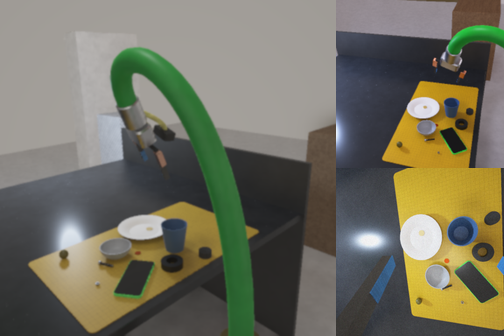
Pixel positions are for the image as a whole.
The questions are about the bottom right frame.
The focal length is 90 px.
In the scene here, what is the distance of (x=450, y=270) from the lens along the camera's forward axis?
0.348 meters

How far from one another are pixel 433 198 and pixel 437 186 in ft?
0.137

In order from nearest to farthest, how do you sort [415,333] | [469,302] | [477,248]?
[477,248]
[469,302]
[415,333]

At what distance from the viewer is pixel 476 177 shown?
0.908 ft

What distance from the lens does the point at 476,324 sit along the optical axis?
33.4 centimetres

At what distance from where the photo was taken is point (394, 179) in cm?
39.7

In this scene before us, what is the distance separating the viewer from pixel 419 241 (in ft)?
1.255

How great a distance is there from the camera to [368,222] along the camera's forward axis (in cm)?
48.8

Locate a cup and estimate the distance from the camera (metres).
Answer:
(462, 231), 0.310 metres

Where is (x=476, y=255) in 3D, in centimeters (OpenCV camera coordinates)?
(19.3, 1.0, 28.8)

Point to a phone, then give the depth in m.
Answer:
[476, 282], 0.308 m

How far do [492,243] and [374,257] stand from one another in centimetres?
53.2

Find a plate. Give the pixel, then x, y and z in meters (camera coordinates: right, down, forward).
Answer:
(418, 242), at (-0.004, -0.041, 0.385)

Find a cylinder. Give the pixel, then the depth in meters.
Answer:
(492,218), 0.257 meters

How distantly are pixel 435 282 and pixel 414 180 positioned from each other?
418mm

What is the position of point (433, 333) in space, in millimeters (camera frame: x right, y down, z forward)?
(64, 381, 421)

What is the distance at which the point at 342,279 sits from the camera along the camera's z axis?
637mm

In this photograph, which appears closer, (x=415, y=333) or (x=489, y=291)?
(x=489, y=291)

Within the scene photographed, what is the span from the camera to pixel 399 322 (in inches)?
19.42

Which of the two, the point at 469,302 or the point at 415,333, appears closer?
the point at 469,302

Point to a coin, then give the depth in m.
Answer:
(446, 261), 0.348 m

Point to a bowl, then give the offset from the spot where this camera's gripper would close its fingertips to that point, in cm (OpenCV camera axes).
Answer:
(437, 276), offset (4.7, 9.4, 28.2)

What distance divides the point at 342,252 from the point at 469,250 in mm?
708
